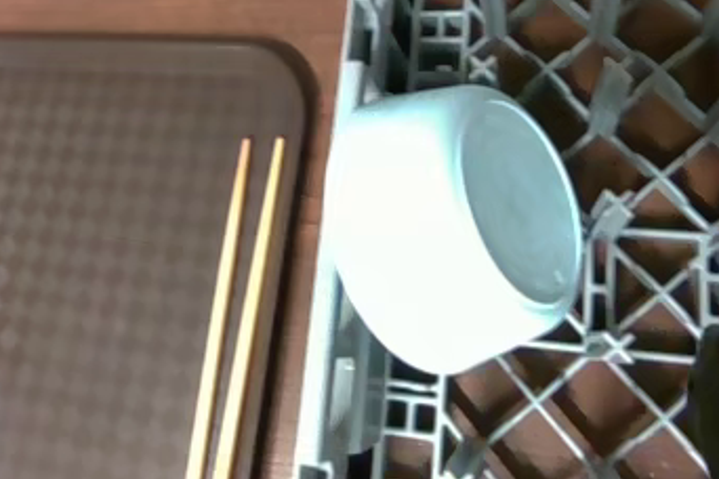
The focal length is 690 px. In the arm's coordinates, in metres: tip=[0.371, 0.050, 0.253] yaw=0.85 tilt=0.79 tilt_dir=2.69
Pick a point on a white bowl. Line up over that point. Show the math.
White bowl: at (450, 217)
Spot straight below the gripper: (483, 376)
Gap right in the picture ~ 0.001 m
Gap up in the picture ~ 0.053 m
Picture right, in the arm's axes = (cos(yaw), sin(yaw)) = (cos(0.85), sin(0.85)) = (0.660, 0.751)
Picture up, in the arm's axes = (-sin(yaw), cos(yaw)) = (-0.751, 0.660)
Move = gap right * picture right + gap up * picture up = 0.001 * (0.660, 0.751) + 0.053 * (-0.751, 0.660) = (-0.039, 0.036) m
Goal = tip + move = (0.371, 0.050) + (-0.039, 0.036) = (0.332, 0.086) m
Length of the move = sqrt((-0.039)**2 + 0.036**2) = 0.053 m
Lined up before the move (within 0.02 m)? 0.053 >= 0.02, so no
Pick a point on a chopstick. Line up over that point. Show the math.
Chopstick: at (198, 446)
Spot straight below the gripper: (483, 376)
Gap right in the picture ~ -0.148 m
Gap up in the picture ~ -0.035 m
Picture right, in the arm's axes = (cos(yaw), sin(yaw)) = (cos(0.85), sin(0.85)) = (0.660, 0.751)
Picture up, in the arm's axes = (-sin(yaw), cos(yaw)) = (-0.751, 0.660)
Move = gap right * picture right + gap up * picture up = -0.148 * (0.660, 0.751) + (-0.035) * (-0.751, 0.660) = (-0.071, -0.134) m
Goal = tip + move = (0.371, 0.050) + (-0.071, -0.134) = (0.300, -0.084) m
Length of the move = sqrt((-0.071)**2 + (-0.134)**2) = 0.152 m
Lined up before the move (within 0.02 m)? 0.152 >= 0.02, so no
